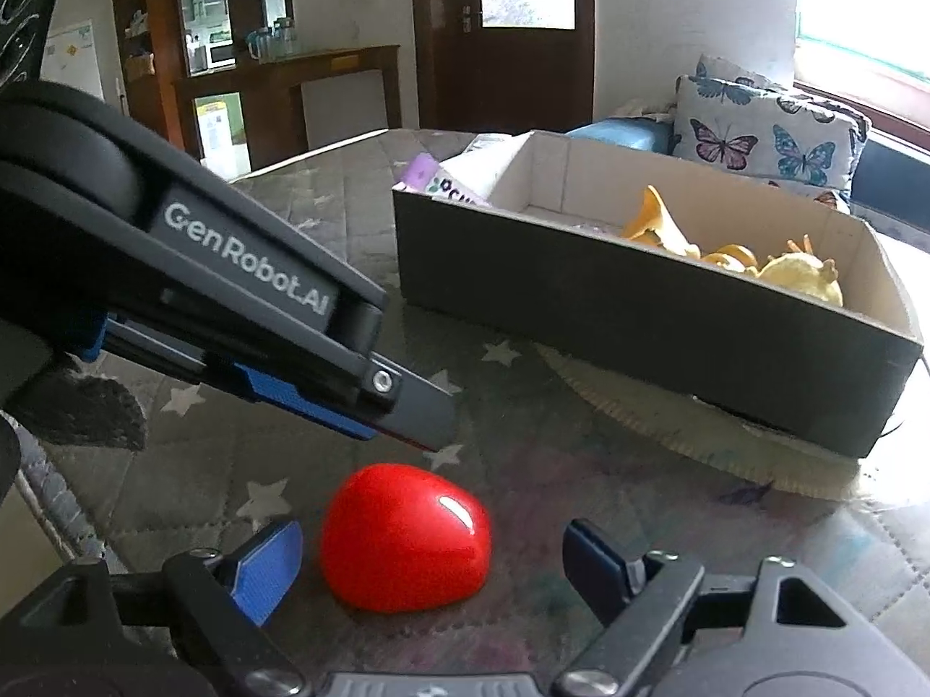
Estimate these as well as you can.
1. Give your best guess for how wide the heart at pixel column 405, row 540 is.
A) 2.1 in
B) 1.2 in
A) 2.1 in
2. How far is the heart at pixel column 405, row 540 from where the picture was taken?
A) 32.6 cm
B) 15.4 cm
B) 15.4 cm
